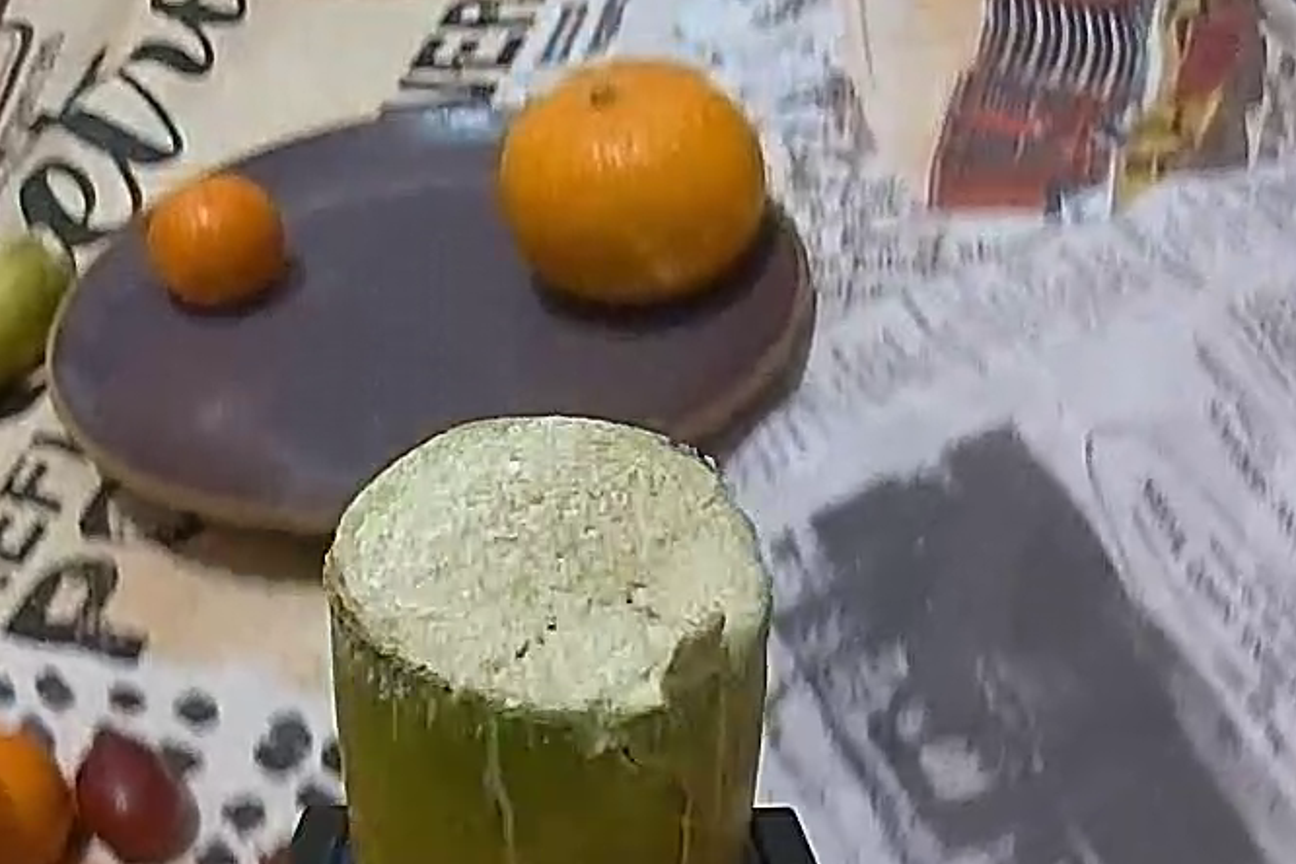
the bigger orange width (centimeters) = 6.5
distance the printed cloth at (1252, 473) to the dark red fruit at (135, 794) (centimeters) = 24.3
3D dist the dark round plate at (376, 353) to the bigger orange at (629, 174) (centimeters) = 7.9
